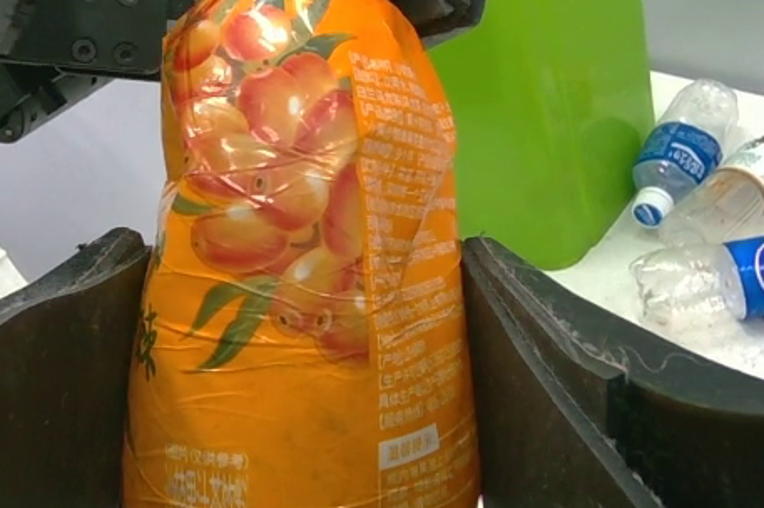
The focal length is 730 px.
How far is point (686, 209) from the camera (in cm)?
59.9
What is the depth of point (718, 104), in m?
0.73
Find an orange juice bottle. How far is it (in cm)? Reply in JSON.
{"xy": [300, 261], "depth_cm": 9.8}
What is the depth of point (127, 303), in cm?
12.4
